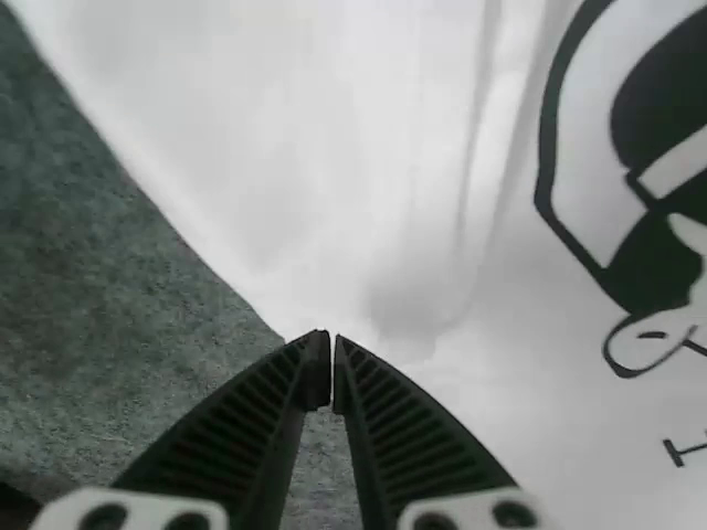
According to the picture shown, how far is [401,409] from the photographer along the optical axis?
102 mm

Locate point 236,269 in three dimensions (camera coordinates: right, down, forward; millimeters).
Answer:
(-40, 1, 156)

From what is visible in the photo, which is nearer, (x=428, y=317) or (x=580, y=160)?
(x=580, y=160)

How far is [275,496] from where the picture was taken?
92 mm

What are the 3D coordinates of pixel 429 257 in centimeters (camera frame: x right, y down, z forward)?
(1.9, -0.2, 14.8)

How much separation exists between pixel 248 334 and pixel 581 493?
0.488 feet

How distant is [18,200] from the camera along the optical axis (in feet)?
0.482

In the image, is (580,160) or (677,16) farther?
(580,160)

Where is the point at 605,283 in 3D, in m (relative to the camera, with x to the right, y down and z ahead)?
(0.071, 0.005, 0.148)

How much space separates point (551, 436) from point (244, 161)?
146 millimetres

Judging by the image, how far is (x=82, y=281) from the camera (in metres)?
0.163

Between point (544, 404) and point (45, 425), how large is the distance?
0.657ft

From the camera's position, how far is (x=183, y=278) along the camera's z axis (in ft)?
0.523

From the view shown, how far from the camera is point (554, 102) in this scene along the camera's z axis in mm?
120

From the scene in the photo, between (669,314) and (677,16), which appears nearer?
(677,16)

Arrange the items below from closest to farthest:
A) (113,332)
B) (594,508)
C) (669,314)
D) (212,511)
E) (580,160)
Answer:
(212,511)
(580,160)
(669,314)
(113,332)
(594,508)

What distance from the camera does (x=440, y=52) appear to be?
0.115 m

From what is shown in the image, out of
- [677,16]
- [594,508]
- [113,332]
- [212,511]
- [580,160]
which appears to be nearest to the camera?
[212,511]

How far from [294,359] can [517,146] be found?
3.05 inches

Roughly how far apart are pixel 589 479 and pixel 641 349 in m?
0.069

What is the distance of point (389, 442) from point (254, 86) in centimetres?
8.8

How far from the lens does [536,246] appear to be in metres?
0.143

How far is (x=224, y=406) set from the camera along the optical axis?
0.322 feet
